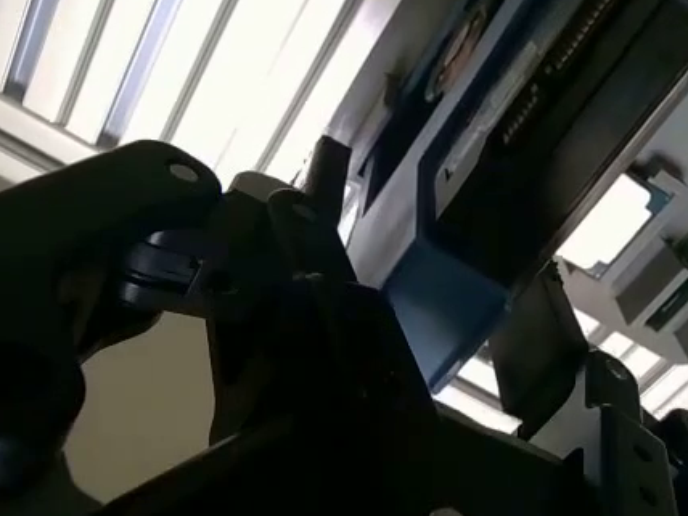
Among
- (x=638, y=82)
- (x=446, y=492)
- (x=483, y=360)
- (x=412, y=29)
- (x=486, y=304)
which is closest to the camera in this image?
(x=446, y=492)

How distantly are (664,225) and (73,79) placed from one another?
0.261 meters

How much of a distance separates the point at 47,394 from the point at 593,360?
3.68 inches

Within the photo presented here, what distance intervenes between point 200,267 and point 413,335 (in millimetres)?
42

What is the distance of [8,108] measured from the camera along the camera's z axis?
293 millimetres

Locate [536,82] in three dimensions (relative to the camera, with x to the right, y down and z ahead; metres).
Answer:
(0.030, -0.028, 0.097)

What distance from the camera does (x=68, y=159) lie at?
0.305m

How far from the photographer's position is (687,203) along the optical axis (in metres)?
0.254

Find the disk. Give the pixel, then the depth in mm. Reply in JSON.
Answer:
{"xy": [568, 79], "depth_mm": 96}

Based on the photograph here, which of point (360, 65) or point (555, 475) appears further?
point (360, 65)

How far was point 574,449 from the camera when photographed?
0.097m

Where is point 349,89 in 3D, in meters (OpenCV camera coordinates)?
(0.003, -0.068, 0.258)

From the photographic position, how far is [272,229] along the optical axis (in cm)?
11.1

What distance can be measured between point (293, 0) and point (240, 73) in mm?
38

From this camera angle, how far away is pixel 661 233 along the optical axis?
0.263 meters

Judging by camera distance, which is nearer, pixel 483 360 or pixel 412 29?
pixel 412 29

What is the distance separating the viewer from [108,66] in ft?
0.905

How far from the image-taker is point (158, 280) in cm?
10.1
